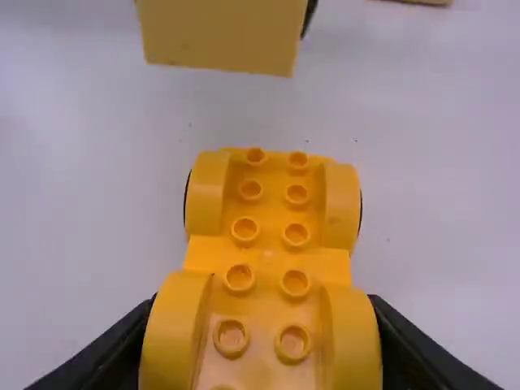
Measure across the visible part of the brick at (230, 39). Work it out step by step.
Physical size ≈ 3.2 cm
Edge pixels: (143, 39), (301, 39)
Size in pixels = 301 - 143 = 158 px
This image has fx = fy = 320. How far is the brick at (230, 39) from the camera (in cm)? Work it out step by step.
Depth = focal length * physical size / size in pixels = 320 * 3.2 / 158 = 6.5 cm
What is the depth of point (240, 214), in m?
0.10
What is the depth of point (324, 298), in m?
0.09
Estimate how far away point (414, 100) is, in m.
0.22
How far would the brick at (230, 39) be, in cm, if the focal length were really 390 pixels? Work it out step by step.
Depth = focal length * physical size / size in pixels = 390 * 3.2 / 158 = 7.9 cm
